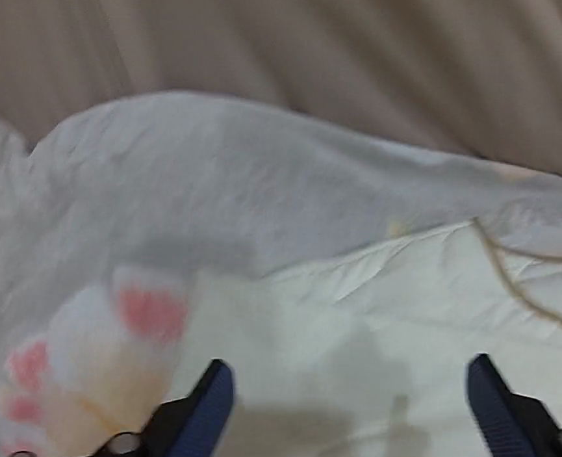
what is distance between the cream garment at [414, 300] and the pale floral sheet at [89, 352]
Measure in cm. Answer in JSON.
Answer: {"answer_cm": 20.8}
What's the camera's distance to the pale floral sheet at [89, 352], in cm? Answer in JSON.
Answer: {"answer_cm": 23.2}
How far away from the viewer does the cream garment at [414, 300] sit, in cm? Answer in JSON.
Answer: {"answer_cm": 22.7}
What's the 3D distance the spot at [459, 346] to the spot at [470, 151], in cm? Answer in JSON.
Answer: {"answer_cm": 20.3}
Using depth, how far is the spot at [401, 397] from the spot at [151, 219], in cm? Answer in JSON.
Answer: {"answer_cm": 21.0}
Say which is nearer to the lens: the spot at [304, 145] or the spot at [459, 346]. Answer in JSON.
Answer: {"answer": "spot at [459, 346]"}
